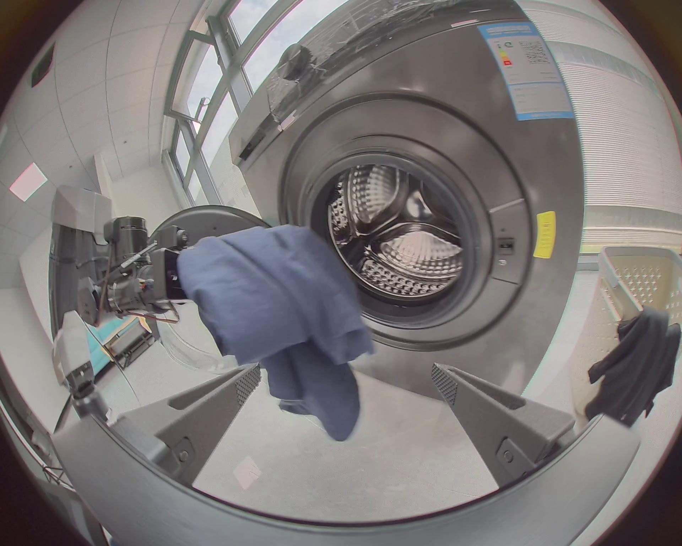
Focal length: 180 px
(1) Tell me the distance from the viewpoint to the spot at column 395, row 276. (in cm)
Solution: 62.6
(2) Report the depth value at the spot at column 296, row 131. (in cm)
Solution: 24.8
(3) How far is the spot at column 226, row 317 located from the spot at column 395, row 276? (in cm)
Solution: 58.4
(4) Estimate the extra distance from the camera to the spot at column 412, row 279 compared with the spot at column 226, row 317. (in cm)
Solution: 50.4
